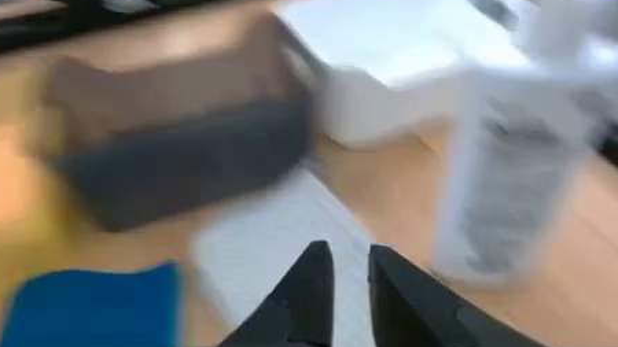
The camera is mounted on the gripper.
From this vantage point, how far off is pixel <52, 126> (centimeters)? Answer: approximately 33.1cm
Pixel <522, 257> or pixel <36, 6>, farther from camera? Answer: pixel <36, 6>
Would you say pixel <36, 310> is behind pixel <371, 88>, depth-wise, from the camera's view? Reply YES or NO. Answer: NO
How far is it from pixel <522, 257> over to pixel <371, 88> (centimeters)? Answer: approximately 15.6cm
